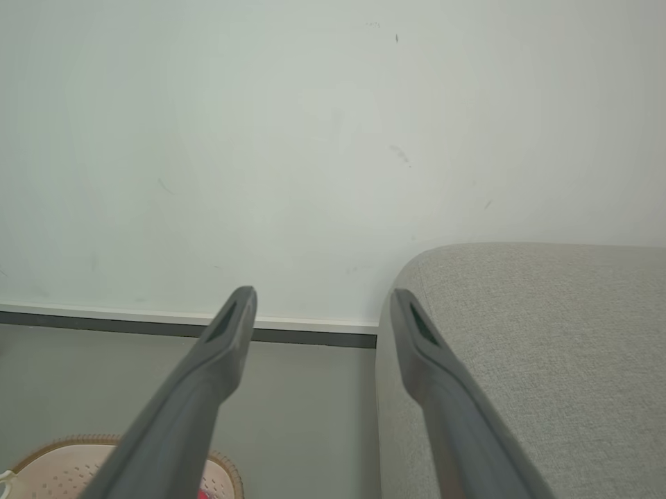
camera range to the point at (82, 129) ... 552 mm
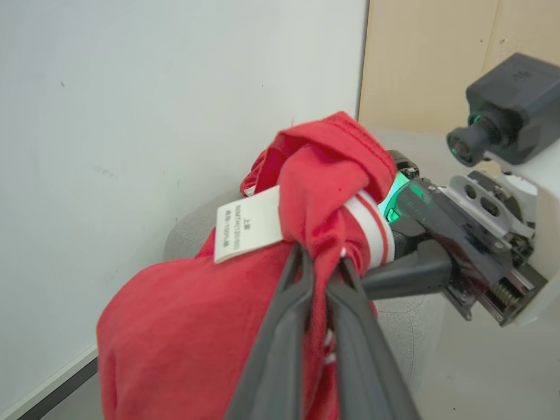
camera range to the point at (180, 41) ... 636 mm
